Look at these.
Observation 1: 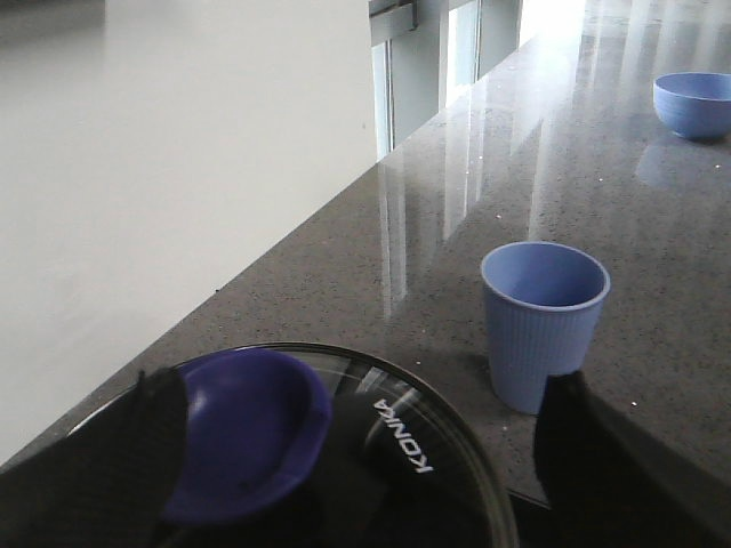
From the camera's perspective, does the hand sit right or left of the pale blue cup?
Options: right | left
left
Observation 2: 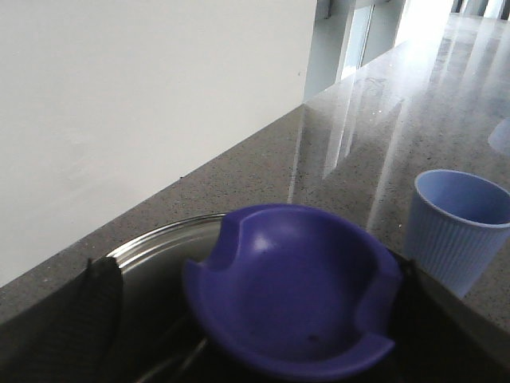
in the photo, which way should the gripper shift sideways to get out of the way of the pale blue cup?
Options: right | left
left
